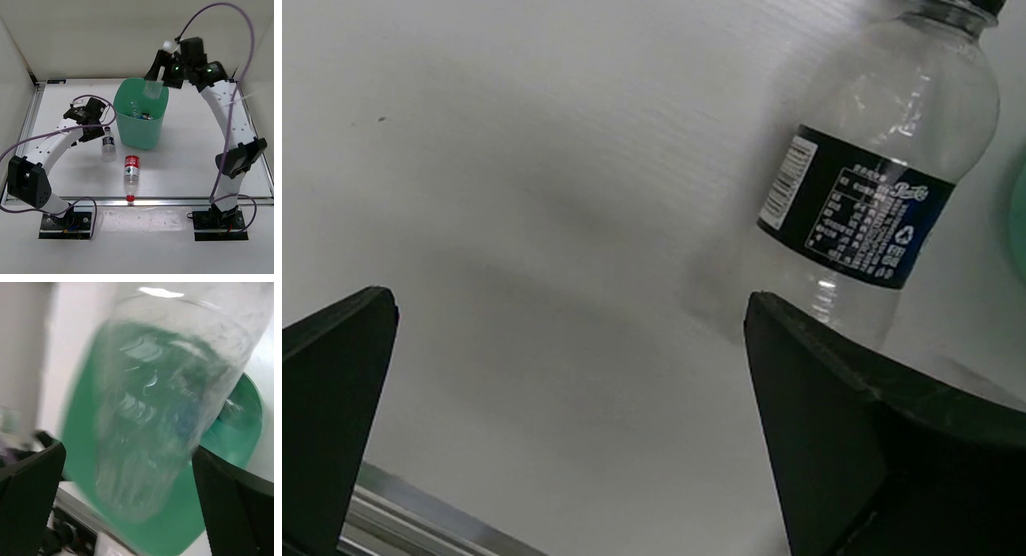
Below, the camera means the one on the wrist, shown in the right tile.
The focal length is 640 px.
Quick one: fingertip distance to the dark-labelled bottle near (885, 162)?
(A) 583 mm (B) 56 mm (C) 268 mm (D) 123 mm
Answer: D
